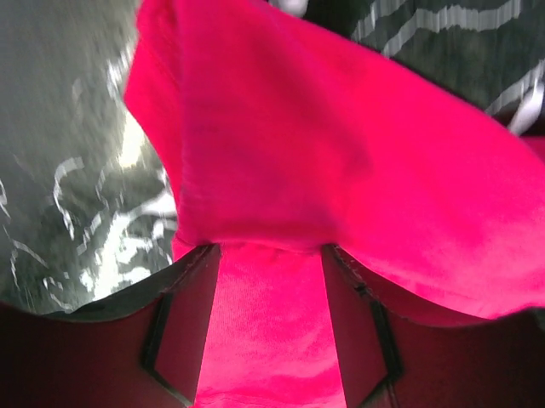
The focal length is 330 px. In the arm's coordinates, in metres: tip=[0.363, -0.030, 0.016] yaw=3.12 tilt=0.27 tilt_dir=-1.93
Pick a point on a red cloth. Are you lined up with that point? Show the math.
Red cloth: pixel (298, 142)
Spot straight below the gripper: (269, 250)
Offset right in the image ≈ 0.010 m
Offset up in the image ≈ 0.051 m
Image right, in the arm's axes = (cos(yaw), sin(yaw)) = (cos(3.12), sin(3.12)) = (-1.000, 0.022)
Image up, in the arm's axes = (-sin(yaw), cos(yaw)) = (-0.022, -1.000)
Move = offset right × image right + offset up × image up = 0.010 × (-1.000, 0.022) + 0.051 × (-0.022, -1.000) = (-0.011, -0.051) m
Target = tip + move = (0.363, -0.030) + (-0.011, -0.051) = (0.352, -0.081) m
Distance to move = √((-0.011)² + (-0.051)²) = 0.052 m
Lined up (within 0.02 m)? 0.052 ≥ 0.02, so no
